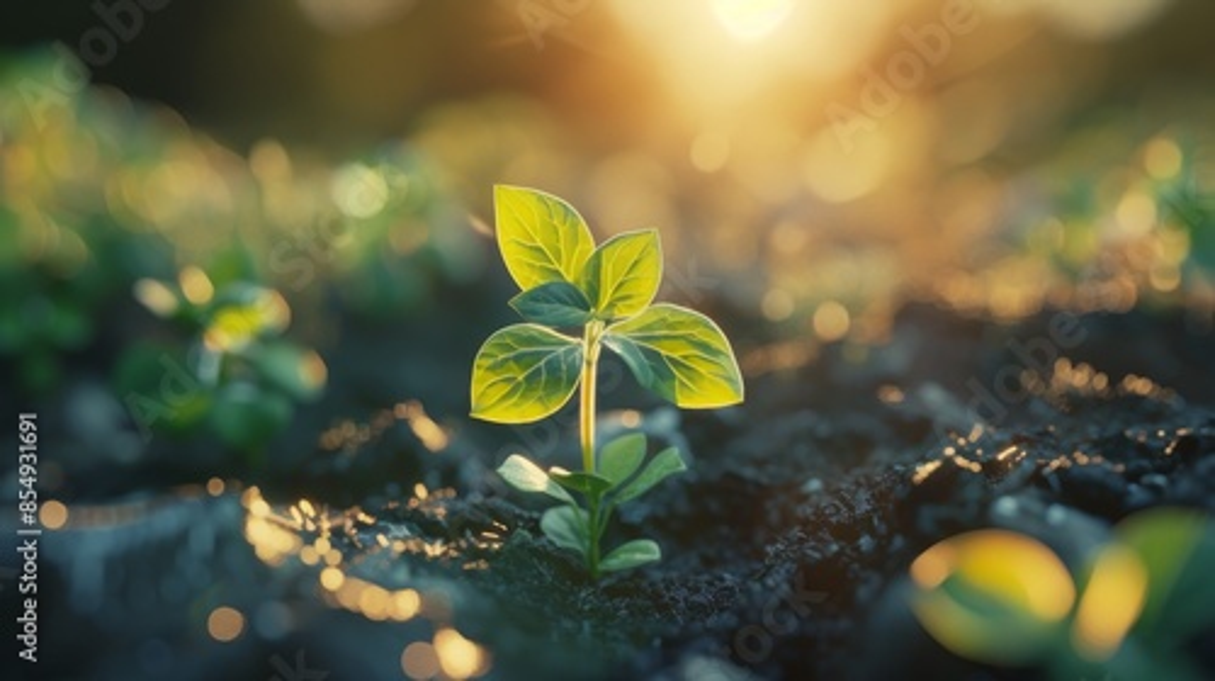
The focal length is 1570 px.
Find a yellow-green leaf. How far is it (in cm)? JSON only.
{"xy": [992, 597], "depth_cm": 31.7}
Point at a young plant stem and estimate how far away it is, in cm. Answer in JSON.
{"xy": [591, 436], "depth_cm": 36.9}
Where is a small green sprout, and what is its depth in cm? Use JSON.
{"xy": [569, 361], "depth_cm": 36.2}
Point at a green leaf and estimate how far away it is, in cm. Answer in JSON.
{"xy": [679, 356], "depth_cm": 36.1}
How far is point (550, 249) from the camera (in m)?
0.364
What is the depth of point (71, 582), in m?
0.388
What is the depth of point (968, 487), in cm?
37.6
